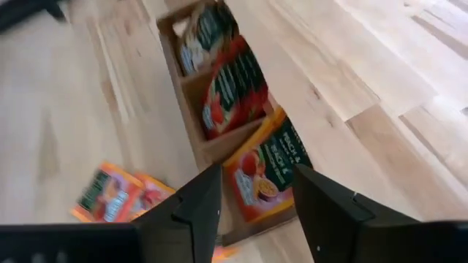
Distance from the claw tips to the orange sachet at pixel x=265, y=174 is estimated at 8 centimeters.
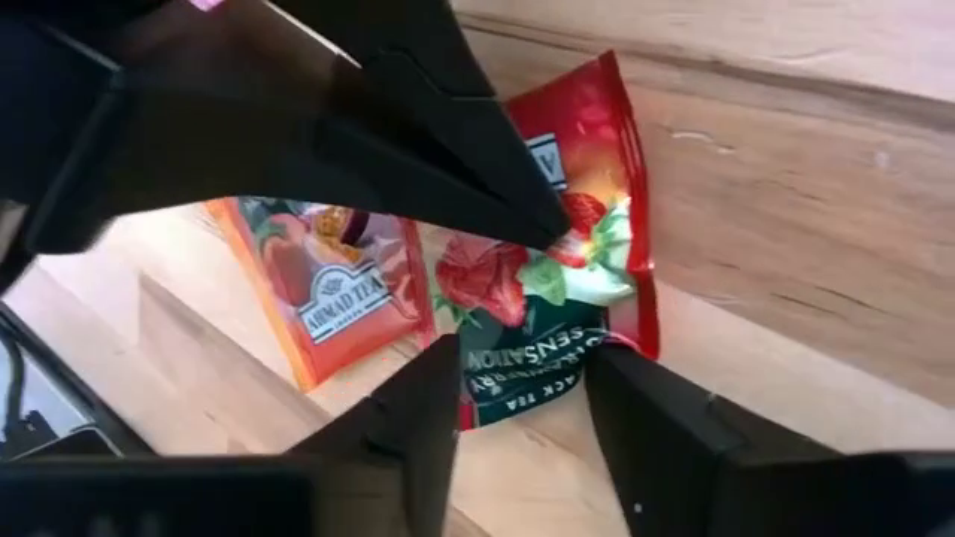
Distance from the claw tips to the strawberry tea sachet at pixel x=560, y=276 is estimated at 2 centimeters.
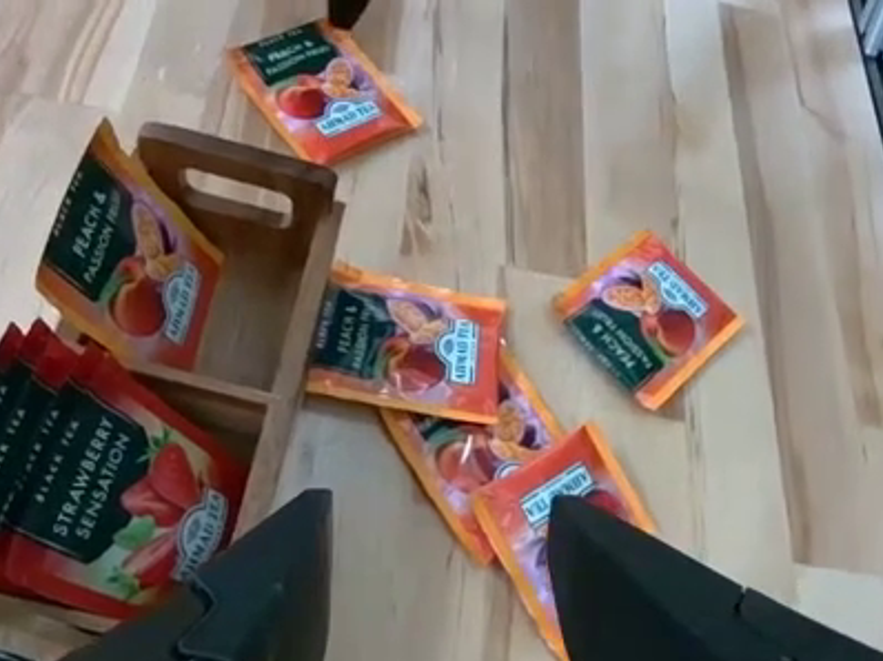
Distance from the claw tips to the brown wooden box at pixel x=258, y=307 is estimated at 20 centimeters.
